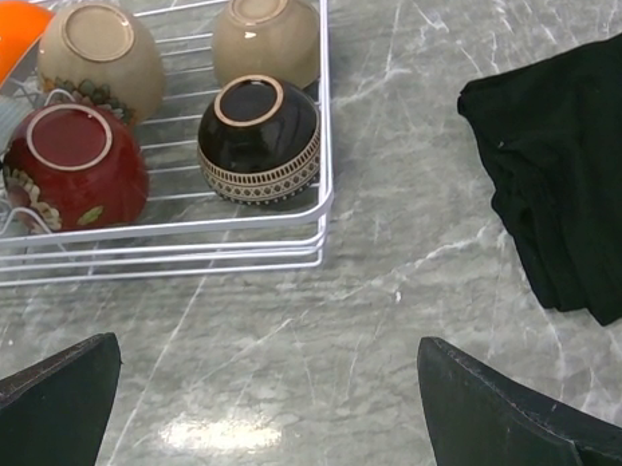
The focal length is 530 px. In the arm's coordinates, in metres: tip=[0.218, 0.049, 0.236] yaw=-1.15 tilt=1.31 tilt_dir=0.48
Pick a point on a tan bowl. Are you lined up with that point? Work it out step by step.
Tan bowl: at (99, 54)
Going straight down, the gripper lands at: (356, 449)
Offset right in the image ≈ -0.183 m
Offset up in the image ≈ 0.306 m
Image right, in the arm's axes = (cos(yaw), sin(yaw)) = (cos(-1.15), sin(-1.15)) = (0.408, -0.913)
Image up, in the arm's axes = (-sin(yaw), cos(yaw)) = (0.913, 0.408)
Move = offset right × image right + offset up × image up = -0.183 × (0.408, -0.913) + 0.306 × (0.913, 0.408) = (0.205, 0.292) m
Target = tip + move = (0.218, 0.049) + (0.205, 0.292) = (0.423, 0.341) m
Distance to move = √(0.205² + 0.292²) = 0.357 m
Lined up (within 0.02 m)? 0.357 ≥ 0.02, so no
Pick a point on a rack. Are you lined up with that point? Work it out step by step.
Rack: at (188, 225)
Going straight down, the gripper lands at: (356, 449)
Offset right in the image ≈ -0.116 m
Offset up in the image ≈ 0.166 m
Image right, in the arm's axes = (cos(yaw), sin(yaw)) = (cos(-1.15), sin(-1.15)) = (0.408, -0.913)
Image up, in the arm's axes = (-sin(yaw), cos(yaw)) = (0.913, 0.408)
Move = offset right × image right + offset up × image up = -0.116 × (0.408, -0.913) + 0.166 × (0.913, 0.408) = (0.104, 0.174) m
Target = tip + move = (0.218, 0.049) + (0.104, 0.174) = (0.322, 0.223) m
Distance to move = √(0.104² + 0.174²) = 0.203 m
Lined up (within 0.02 m)? 0.203 ≥ 0.02, so no
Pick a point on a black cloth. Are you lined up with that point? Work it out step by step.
Black cloth: at (587, 131)
Going straight down, the gripper lands at: (356, 449)
Offset right in the image ≈ 0.188 m
Offset up in the image ≈ 0.220 m
Image right, in the arm's axes = (cos(yaw), sin(yaw)) = (cos(-1.15), sin(-1.15)) = (0.408, -0.913)
Image up, in the arm's axes = (-sin(yaw), cos(yaw)) = (0.913, 0.408)
Move = offset right × image right + offset up × image up = 0.188 × (0.408, -0.913) + 0.220 × (0.913, 0.408) = (0.278, -0.082) m
Target = tip + move = (0.218, 0.049) + (0.278, -0.082) = (0.496, -0.033) m
Distance to move = √(0.278² + (-0.082)²) = 0.290 m
Lined up (within 0.02 m)? 0.290 ≥ 0.02, so no
